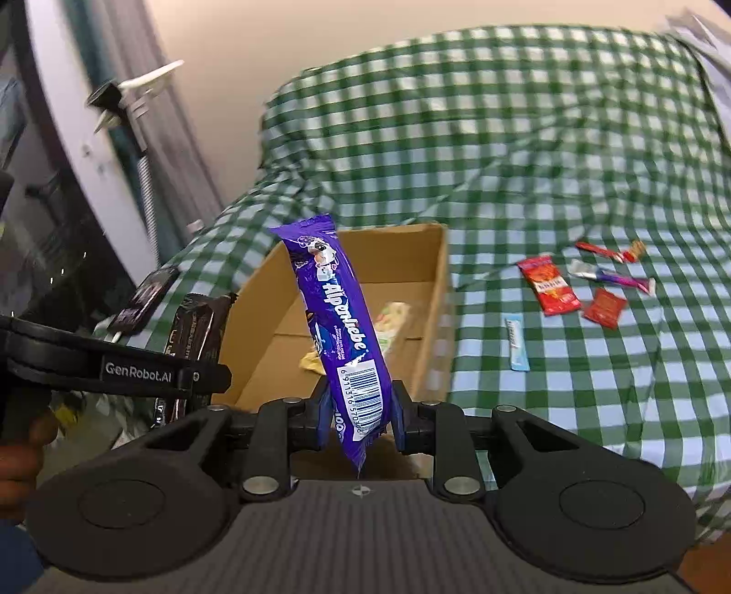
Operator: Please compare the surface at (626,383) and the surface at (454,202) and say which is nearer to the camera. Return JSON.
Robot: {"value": "surface at (626,383)"}
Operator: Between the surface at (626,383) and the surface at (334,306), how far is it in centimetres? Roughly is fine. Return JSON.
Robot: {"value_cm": 38}
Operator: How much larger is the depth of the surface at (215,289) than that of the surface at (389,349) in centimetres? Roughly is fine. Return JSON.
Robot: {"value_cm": 8}
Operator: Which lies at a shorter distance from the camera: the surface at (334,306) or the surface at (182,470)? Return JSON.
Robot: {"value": "surface at (182,470)"}
